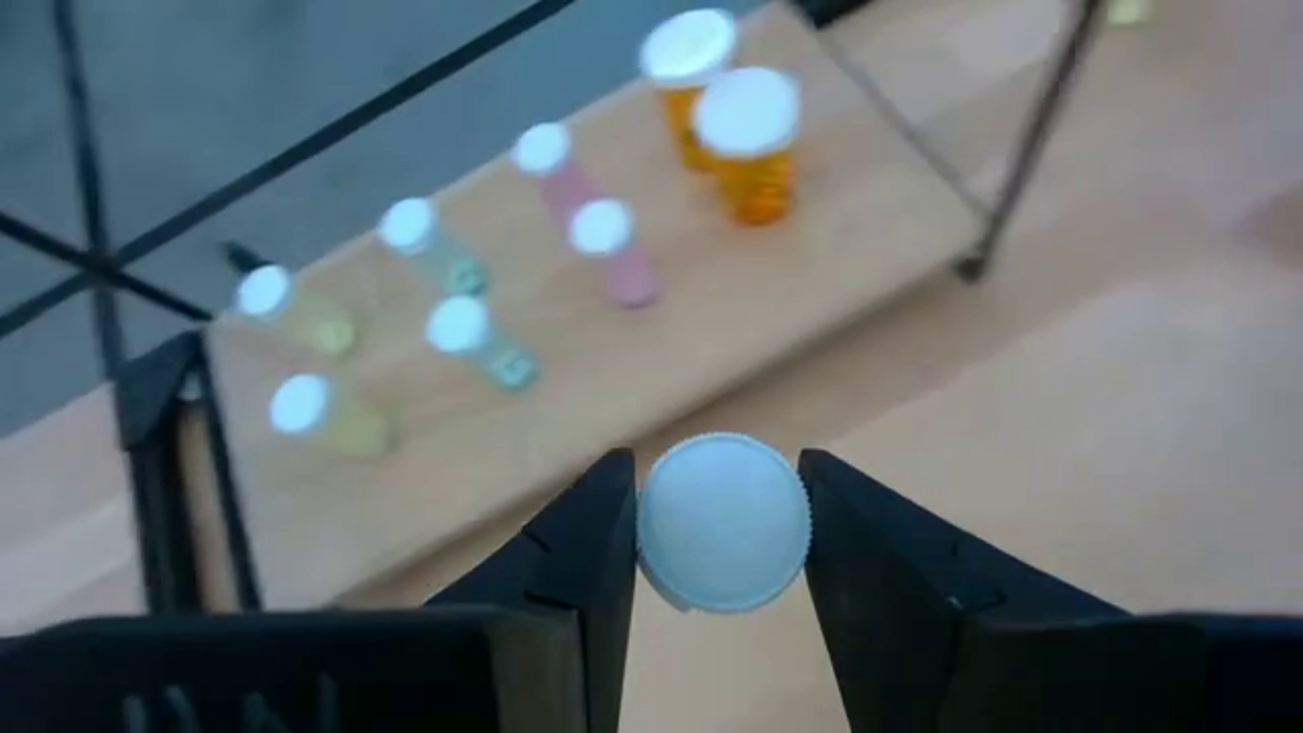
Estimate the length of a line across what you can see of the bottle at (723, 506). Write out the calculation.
Real span ≈ 2.6 cm
Endpoints: (723, 432), (723, 613)
Apparent span = 613 - 432 = 181 px
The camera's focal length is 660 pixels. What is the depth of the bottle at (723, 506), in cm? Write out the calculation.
Distance from the camera = focal length × real span / apparent span = 660 × 2.6 / 181 = 9.5 cm
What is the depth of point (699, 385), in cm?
32.1
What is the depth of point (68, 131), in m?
1.928
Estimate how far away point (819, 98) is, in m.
0.364
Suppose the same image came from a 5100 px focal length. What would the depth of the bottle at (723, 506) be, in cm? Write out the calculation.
Distance from the camera = focal length × real span / apparent span = 5100 × 2.6 / 181 = 73.3 cm
